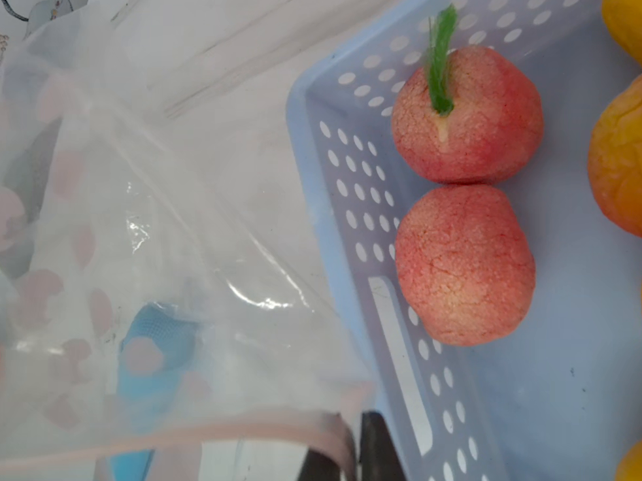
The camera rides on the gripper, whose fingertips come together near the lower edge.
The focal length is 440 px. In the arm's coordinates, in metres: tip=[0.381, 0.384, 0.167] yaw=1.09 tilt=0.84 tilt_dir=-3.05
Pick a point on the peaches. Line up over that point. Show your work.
Peaches: pixel (464, 265)
Going straight down, the gripper lands at: (501, 360)
Error right in the image ≈ 0.002 m
Error up in the image ≈ 0.041 m
Image right, in the arm's axes = (cos(yaw), sin(yaw)) = (cos(1.09), sin(1.09)) = (0.462, 0.887)
Image up, in the arm's axes = (-sin(yaw), cos(yaw)) = (-0.887, 0.462)
Move = error right · image right + error up · image up = 0.002 · (0.462, 0.887) + 0.041 · (-0.887, 0.462) = (-0.035, 0.021) m
Target = tip + move = (0.381, 0.384) + (-0.035, 0.021) = (0.346, 0.405) m
Distance to move = √((-0.035)² + 0.021²) = 0.041 m
Lined up to begin with (within 0.02 m)? 0.041 ≥ 0.02, so no
